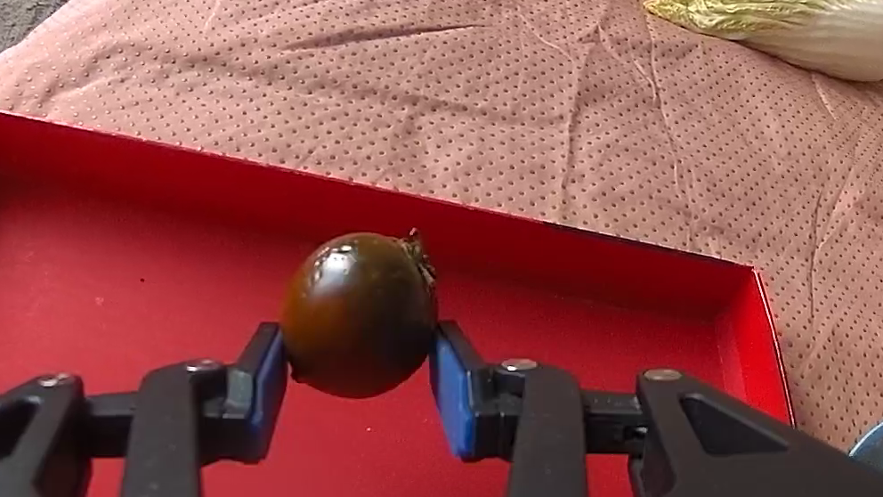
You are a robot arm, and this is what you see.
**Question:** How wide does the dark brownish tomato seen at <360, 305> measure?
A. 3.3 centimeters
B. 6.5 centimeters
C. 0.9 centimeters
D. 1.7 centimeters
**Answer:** A. 3.3 centimeters

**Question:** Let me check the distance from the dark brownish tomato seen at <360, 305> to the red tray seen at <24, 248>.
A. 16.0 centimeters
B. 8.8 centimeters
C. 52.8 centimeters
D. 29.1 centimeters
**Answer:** A. 16.0 centimeters

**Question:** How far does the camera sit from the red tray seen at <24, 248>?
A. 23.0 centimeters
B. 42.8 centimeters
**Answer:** A. 23.0 centimeters

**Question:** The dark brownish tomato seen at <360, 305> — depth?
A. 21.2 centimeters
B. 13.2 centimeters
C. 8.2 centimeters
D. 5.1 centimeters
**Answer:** B. 13.2 centimeters

